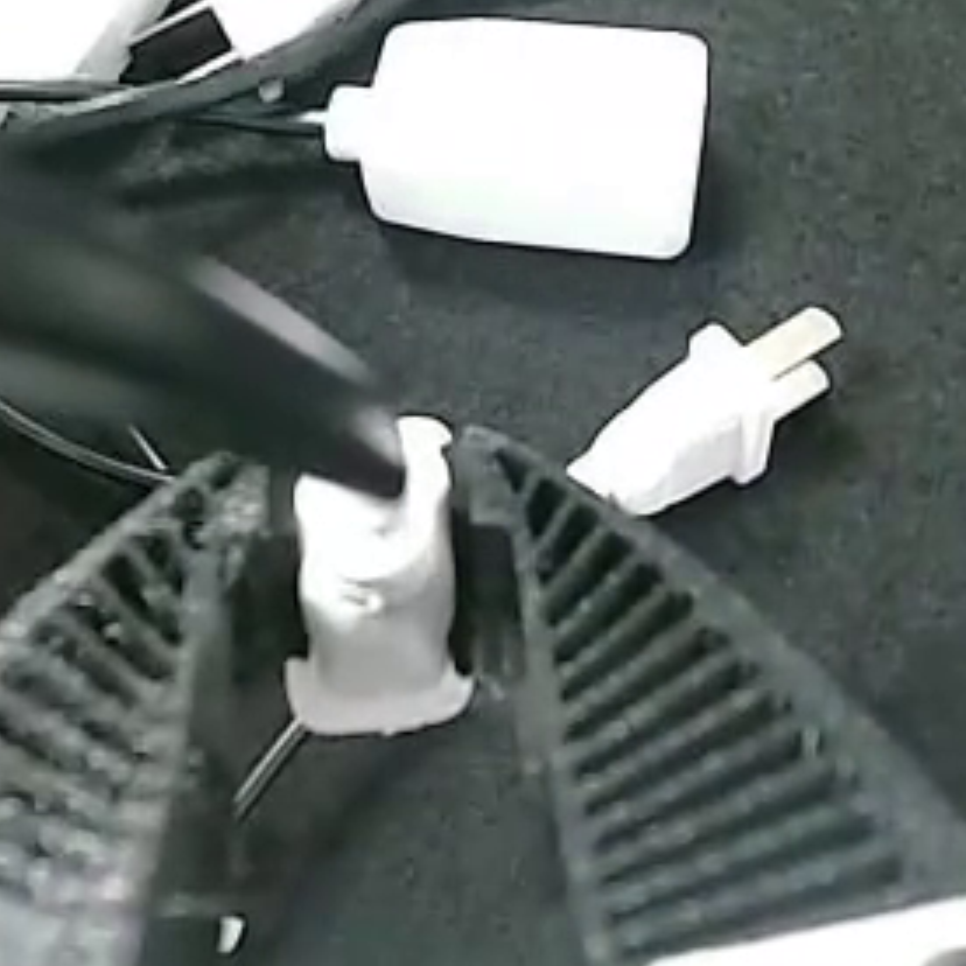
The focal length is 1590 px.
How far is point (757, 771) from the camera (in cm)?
9.2
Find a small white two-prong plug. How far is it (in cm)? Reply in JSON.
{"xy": [376, 614], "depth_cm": 12.0}
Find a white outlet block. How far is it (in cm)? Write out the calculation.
Pixel: (526, 138)
Edges: (327, 112), (703, 150)
Size in pixels = √((703 - 327)² + (150 - 112)²) = 378 px
Real size ≈ 5.6 cm
Depth = focal length × real size / size in pixels = 1590 × 5.6 / 378 = 23.6 cm
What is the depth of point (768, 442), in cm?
21.0
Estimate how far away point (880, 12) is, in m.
0.256
